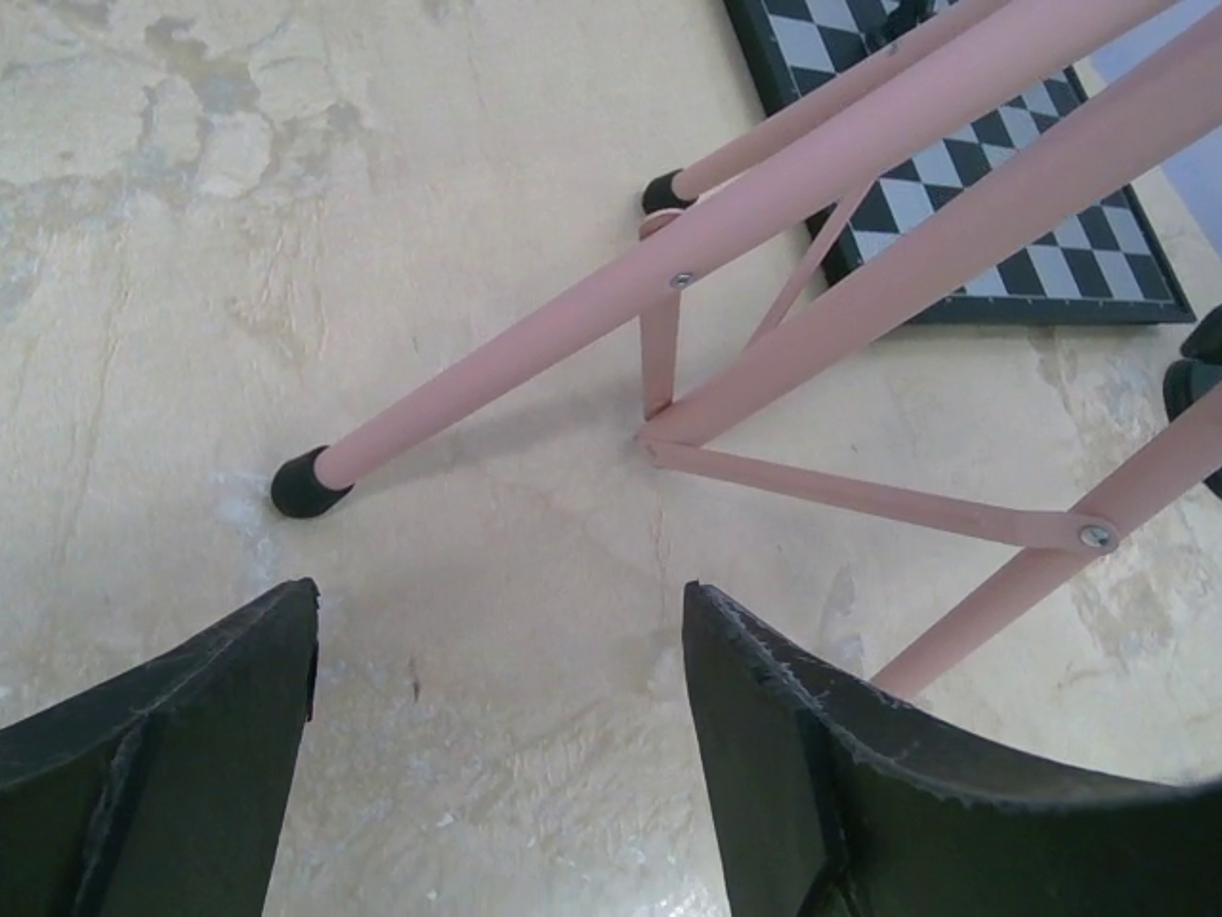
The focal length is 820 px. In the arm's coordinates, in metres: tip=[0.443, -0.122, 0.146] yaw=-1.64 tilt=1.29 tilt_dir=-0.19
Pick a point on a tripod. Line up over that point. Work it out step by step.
Tripod: at (970, 58)
Spot straight below the gripper: (352, 700)
Gap right in the picture ≈ 0.069 m
Gap up in the picture ≈ 0.098 m
Picture right, in the arm's axes = (cos(yaw), sin(yaw)) = (cos(-1.64), sin(-1.64)) = (-0.069, -0.998)
Picture up, in the arm's axes = (-sin(yaw), cos(yaw)) = (0.998, -0.069)
Move = gap right × picture right + gap up × picture up = 0.069 × (-0.069, -0.998) + 0.098 × (0.998, -0.069) = (0.093, -0.076) m
New position = tip + move = (0.443, -0.122) + (0.093, -0.076) = (0.536, -0.198) m
Distance to move = √(0.093² + (-0.076)²) = 0.120 m
Already lined up (within 0.02 m)? 0.120 ≥ 0.02, so no
